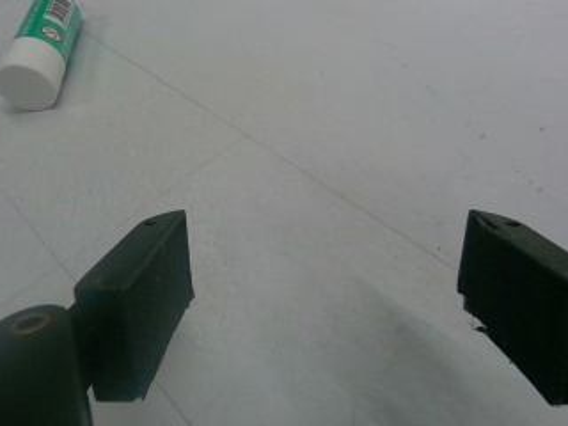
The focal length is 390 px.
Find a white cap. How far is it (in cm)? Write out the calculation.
Position in the image: (31, 71)
Opposite edges: (16, 107), (44, 43)
Size in the image = sqrt((44 - 16)^2 + (107 - 43)^2) = 70 px
Actual size ≈ 3.4 cm
Distance from the camera = focal length * actual size / size in the image = 390 * 3.4 / 70 = 18.9 cm
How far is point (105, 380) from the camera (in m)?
0.07
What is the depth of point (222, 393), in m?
0.11
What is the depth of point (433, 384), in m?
0.12
